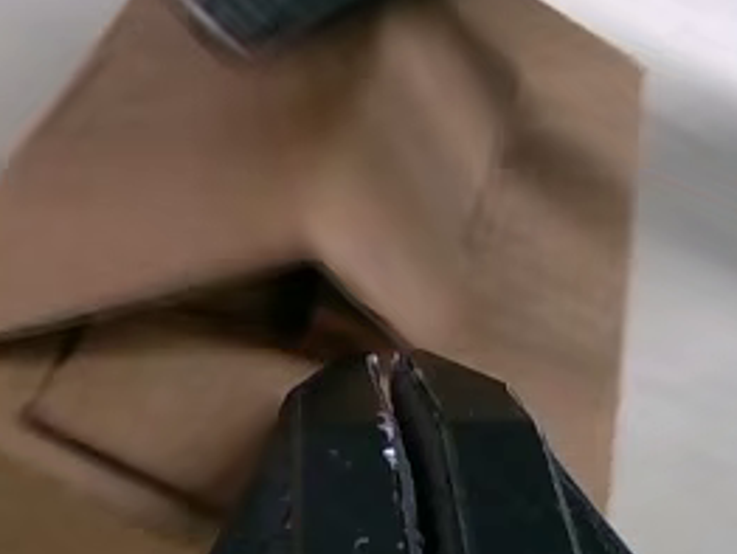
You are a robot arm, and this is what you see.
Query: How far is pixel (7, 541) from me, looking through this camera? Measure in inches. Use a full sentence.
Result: In camera coordinates, pixel (7, 541) has a depth of 3.7 inches.
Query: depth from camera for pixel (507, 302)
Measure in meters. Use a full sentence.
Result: Pixel (507, 302) appears at a camera distance of 0.121 meters.
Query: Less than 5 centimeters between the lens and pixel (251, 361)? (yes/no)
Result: No.
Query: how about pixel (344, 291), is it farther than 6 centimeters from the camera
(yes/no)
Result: Yes.
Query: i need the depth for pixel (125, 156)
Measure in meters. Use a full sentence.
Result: Relative to the camera, pixel (125, 156) sits at a depth of 0.104 meters.
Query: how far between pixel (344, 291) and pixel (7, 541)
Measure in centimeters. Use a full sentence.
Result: The estimated distance from pixel (7, 541) to pixel (344, 291) is 3.7 centimeters.
